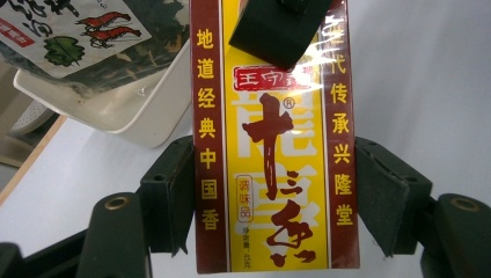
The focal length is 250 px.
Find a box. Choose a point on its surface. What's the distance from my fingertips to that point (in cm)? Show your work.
Where the fingertips would meet: at (267, 155), depth ~ 11.4 cm
Box: at (277, 219), depth ~ 8.2 cm
Ahead = object depth - fingertip depth = 8.2 - 11.4 = -3.2 cm
Right of the fingertips ~ 0.1 cm
Down from the fingertips ~ 1.9 cm
Straight-line distance = sqrt(ahead**2 + right**2 + down**2) = sqrt((-3.2)**2 + 0.1**2 + 1.9**2) = 3.7 cm
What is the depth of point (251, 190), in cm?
8.2
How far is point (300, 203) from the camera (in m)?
0.08
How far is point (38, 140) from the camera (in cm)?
153.9
